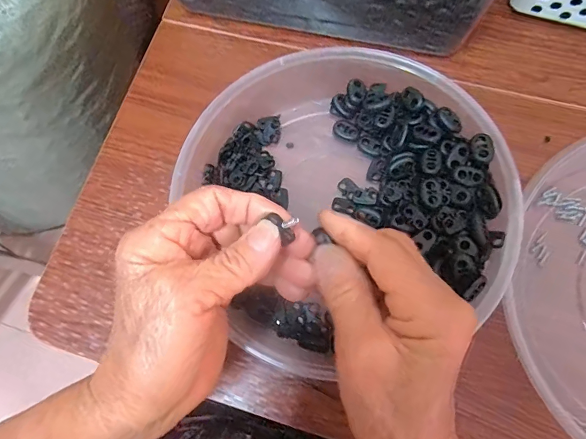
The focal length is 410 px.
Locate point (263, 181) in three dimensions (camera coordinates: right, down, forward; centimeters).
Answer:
(-2.2, -2.9, 31.2)

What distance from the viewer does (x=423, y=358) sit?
0.538 feet

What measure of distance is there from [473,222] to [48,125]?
542 millimetres

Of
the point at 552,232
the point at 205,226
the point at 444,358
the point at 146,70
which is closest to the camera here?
the point at 444,358

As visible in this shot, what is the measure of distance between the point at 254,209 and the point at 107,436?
0.122 m

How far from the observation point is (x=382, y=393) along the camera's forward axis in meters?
0.166

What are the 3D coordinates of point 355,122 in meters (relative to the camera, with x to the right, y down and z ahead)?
(0.049, -0.076, 0.316)

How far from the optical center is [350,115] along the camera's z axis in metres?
0.323

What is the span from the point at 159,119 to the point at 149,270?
0.601ft

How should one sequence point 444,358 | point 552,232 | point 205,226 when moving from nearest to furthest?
1. point 444,358
2. point 205,226
3. point 552,232

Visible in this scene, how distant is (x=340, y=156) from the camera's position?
12.70 inches

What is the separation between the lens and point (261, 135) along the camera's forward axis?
0.319 meters

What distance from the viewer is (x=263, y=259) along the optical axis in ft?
0.639

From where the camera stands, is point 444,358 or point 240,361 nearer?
point 444,358

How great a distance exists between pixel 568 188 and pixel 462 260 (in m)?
0.120

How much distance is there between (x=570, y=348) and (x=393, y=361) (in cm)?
18.4

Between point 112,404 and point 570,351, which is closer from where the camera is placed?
point 112,404

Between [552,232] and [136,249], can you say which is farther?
[552,232]

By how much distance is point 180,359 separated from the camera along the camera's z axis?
17.4 cm

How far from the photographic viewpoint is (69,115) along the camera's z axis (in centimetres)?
55.6

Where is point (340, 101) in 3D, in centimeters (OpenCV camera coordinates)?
(3.8, -9.4, 32.4)

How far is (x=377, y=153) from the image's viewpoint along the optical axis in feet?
1.026

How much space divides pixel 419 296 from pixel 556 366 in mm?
170
